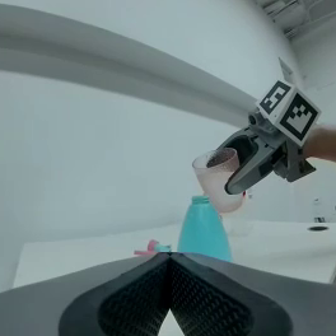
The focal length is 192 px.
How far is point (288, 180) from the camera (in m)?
0.308
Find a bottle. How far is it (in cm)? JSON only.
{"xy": [203, 229], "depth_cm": 23.6}
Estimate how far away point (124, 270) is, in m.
0.090
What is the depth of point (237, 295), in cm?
6.7
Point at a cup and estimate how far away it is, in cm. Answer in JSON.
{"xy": [219, 177], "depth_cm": 30.0}
